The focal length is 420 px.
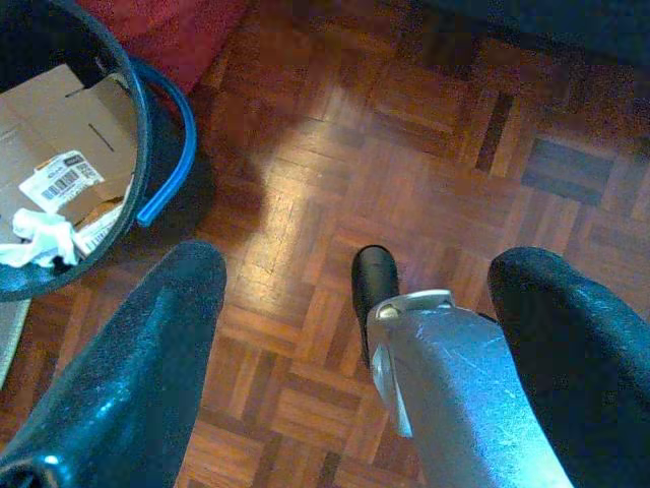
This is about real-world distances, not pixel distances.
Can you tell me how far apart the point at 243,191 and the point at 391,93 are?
0.28 m

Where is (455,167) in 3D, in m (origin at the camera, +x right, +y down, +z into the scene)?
(0.203, -0.117, 0.634)

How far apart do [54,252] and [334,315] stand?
39.2cm

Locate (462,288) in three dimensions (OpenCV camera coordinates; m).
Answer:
(0.215, 0.072, 0.639)

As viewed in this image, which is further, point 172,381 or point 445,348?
point 445,348

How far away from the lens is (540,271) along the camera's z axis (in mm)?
84

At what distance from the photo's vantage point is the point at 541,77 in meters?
0.62

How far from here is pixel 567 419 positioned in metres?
0.07

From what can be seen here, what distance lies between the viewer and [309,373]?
658 mm

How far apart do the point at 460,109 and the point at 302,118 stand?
24.7cm

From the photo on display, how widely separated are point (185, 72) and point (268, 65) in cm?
12.9

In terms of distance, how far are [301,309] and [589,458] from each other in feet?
1.96

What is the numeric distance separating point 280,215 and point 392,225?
0.18 meters

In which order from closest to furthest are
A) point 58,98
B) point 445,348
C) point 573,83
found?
1. point 445,348
2. point 58,98
3. point 573,83

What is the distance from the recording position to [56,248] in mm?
492

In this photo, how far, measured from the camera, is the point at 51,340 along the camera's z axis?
680 mm

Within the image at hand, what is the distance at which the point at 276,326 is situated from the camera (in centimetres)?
65.8

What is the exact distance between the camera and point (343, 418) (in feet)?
2.16

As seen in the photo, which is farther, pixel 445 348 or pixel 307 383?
pixel 307 383

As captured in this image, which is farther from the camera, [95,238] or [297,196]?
[297,196]

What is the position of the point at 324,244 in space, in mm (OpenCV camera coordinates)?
(-1, 3, 650)

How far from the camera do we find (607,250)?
62.8 centimetres

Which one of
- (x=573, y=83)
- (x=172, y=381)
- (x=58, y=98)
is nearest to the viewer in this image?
(x=172, y=381)
